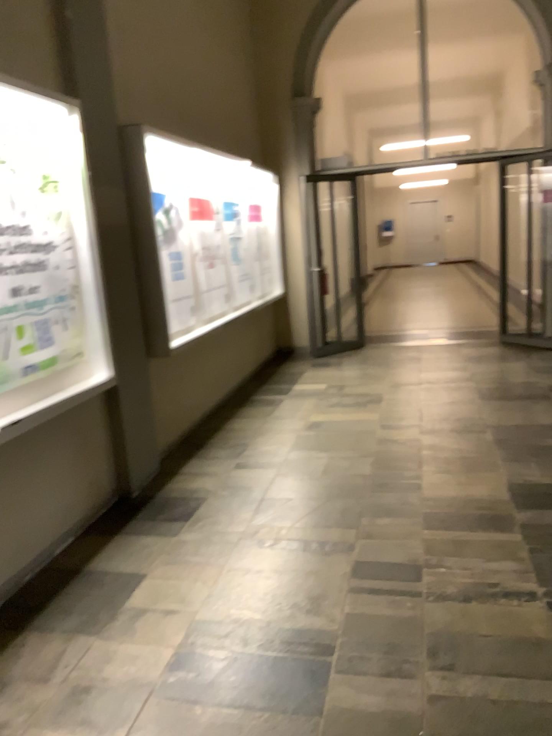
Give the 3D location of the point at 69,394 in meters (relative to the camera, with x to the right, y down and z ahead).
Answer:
(-0.99, 0.16, 2.97)

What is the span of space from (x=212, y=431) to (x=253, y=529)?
1823 millimetres

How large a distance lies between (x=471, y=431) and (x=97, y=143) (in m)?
3.10

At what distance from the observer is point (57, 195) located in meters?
3.08

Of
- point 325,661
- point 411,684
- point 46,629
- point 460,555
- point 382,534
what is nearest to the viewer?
point 411,684

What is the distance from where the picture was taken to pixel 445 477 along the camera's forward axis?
12.0 feet

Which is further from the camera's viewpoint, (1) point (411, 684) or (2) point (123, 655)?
(2) point (123, 655)

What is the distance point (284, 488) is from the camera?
369 cm

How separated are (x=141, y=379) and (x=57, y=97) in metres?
1.67

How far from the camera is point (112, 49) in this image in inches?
153

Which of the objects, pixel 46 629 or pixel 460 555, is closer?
pixel 46 629

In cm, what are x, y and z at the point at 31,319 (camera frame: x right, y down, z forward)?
(-113, -19, 286)

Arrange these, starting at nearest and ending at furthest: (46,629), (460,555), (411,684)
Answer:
(411,684) → (46,629) → (460,555)

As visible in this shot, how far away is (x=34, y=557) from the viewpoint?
2883mm

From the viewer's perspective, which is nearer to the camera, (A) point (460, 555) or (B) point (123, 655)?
(B) point (123, 655)

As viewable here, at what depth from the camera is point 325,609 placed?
246 cm

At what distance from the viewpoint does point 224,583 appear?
2693 millimetres

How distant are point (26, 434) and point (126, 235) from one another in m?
1.60

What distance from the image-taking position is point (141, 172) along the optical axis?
156 inches

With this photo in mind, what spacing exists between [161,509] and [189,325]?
5.94ft

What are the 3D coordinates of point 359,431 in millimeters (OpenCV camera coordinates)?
(638, 538, 4641)

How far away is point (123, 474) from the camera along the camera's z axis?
3711 mm

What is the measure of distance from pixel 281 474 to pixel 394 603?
1550mm
